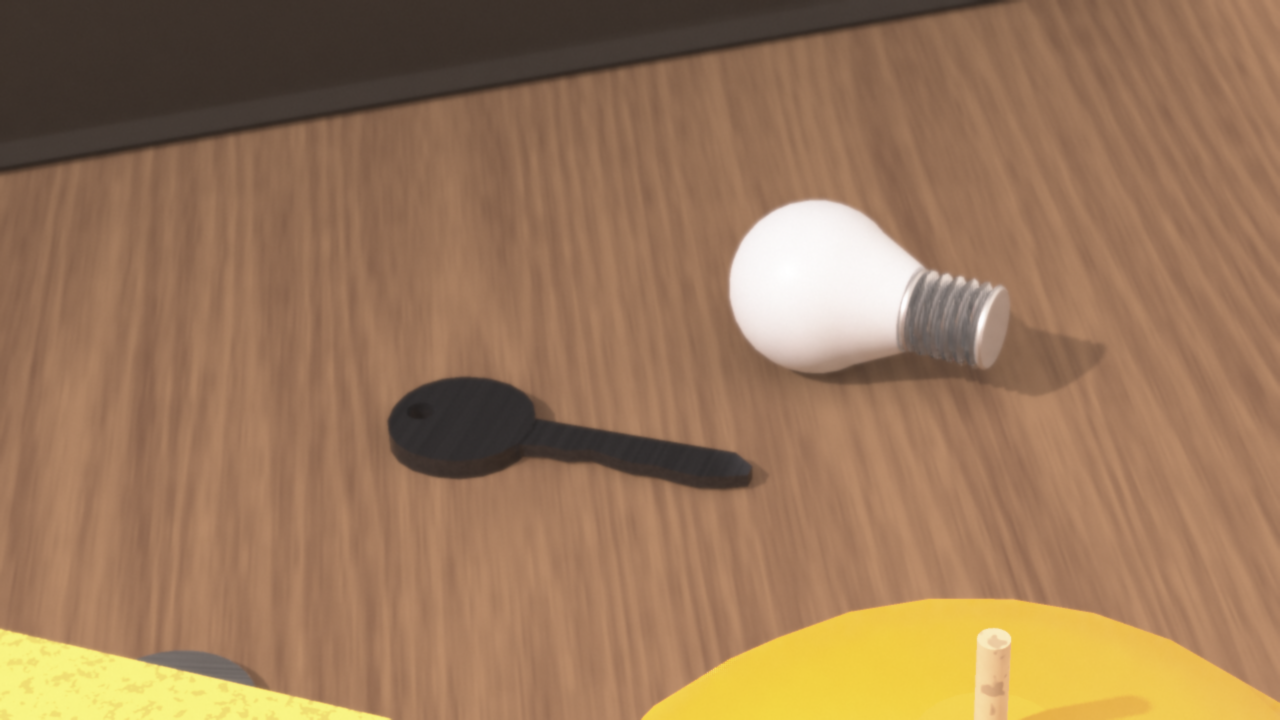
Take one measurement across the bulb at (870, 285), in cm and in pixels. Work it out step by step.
Real size ≈ 1.9 cm
Edge pixels: (870, 219), (870, 359)
Apparent size = 359 − 219 = 140 px
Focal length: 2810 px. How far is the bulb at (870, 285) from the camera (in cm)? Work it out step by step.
Distance = focal length × real size ÷ apparent size = 2810 × 1.9 ÷ 140 = 38.1 cm
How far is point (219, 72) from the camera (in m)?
0.445
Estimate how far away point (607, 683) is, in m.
0.339
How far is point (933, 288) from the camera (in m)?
0.379
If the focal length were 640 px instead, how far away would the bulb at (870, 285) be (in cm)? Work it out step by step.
Distance = focal length × real size ÷ apparent size = 640 × 1.9 ÷ 140 = 8.7 cm
